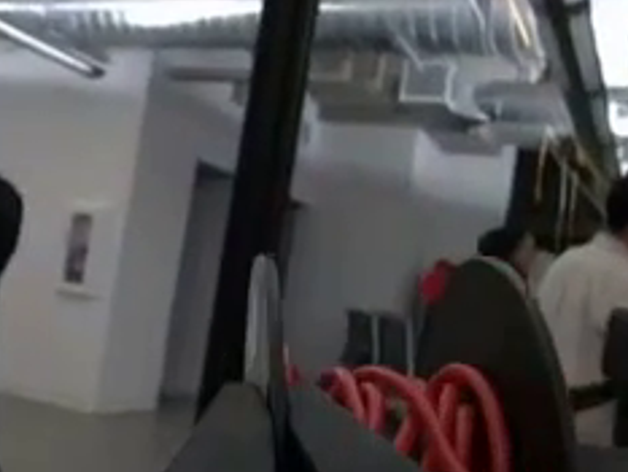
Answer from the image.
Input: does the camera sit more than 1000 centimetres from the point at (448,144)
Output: no
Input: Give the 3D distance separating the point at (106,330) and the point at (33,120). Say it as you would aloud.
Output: one hundred forty-one centimetres
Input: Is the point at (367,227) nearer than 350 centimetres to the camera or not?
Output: no
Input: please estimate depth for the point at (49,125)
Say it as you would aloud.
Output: five hundred thirty-eight centimetres
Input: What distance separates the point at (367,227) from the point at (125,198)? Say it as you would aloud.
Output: one hundred fifty-two centimetres
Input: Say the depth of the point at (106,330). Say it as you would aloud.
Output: five hundred thirty centimetres
